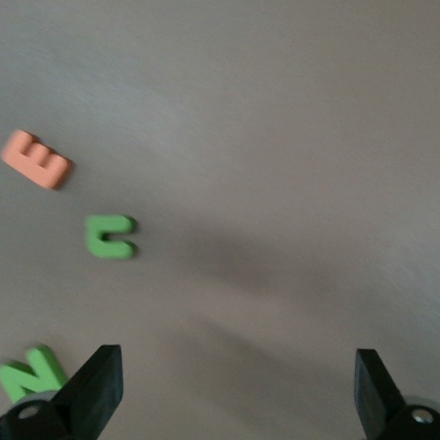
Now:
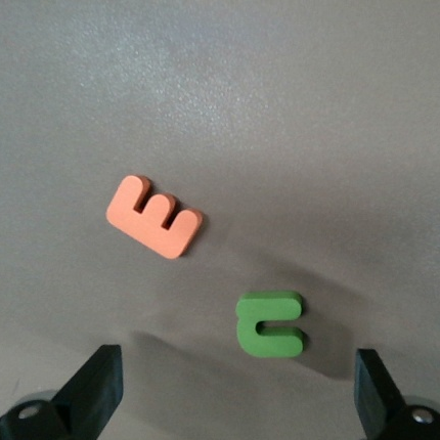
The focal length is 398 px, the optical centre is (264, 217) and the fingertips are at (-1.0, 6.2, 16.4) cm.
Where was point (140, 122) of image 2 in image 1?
[31, 98]
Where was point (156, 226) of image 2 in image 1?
[35, 165]
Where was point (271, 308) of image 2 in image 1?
[110, 223]
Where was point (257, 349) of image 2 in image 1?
[98, 250]
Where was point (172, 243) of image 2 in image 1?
[46, 176]
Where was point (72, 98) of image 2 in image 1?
out of view
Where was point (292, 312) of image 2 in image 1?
[124, 226]
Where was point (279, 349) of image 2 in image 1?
[115, 252]
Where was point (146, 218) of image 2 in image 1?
[28, 159]
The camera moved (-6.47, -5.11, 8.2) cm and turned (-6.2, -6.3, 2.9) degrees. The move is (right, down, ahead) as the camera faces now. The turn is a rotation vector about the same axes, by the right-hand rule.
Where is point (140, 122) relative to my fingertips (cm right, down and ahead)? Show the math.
In image 1: (31, 98)
Lens distortion: small
Corrected for the turn = (31, 98) rotated by (6.2, 6.3, -2.9) degrees = (73, 69)
Disparity in x = 73 − 140 = -67 px
Pixels from centre = 73 − 264 = -191 px
Depth = (focal length × move right − pixels from centre × move ahead) / disparity = (398 × (-6.47) − (-191) × 8.2) / (-67) = (-2575.06 − (-1566.2)) / (-67) = -1008.86 / (-67) = 15.1 cm
Right of the camera = (x − centre x) × depth / focal length = (140 − 264) × 15.1 / 398 = -4.7 cm
Down from the camera = (y − centre y) × depth / focal length = (122 − 217) × 15.1 / 398 = -3.6 cm
Offset = (right, down, depth) − fingertips = (-4.7, -3.6, 15.1) − (-1.0, 6.2, 16.4) = (-3.7, -9.8, -1.3) cm
Between the fingers? no
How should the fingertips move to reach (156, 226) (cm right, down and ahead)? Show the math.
In image 1: (35, 165)
Lens distortion: small
Corrected for the turn = (35, 165) rotated by (6.2, 6.3, -2.9) degrees = (83, 135)
Disparity in y = 135 − 226 = -91 px
Pixels from centre = 135 − 217 = -82 px
Depth = (focal length × move down − pixels from centre × move ahead) / disparity = (398 × (-5.11) − (-82) × 8.2) / (-91) = (-2033.78 − (-672.4)) / (-91) = -1361.38 / (-91) = 15.0 cm
Right of the camera = (x − centre x) × depth / focal length = (156 − 264) × 15.0 / 398 = -4.1 cm
Down from the camera = (y − centre y) × depth / focal length = (226 − 217) × 15.0 / 398 = 0.3 cm
Offset = (right, down, depth) − fingertips = (-4.1, 0.3, 15.0) − (-1.0, 6.2, 16.4) = (-3.1, -5.9, -1.4) cm
Between the fingers? no
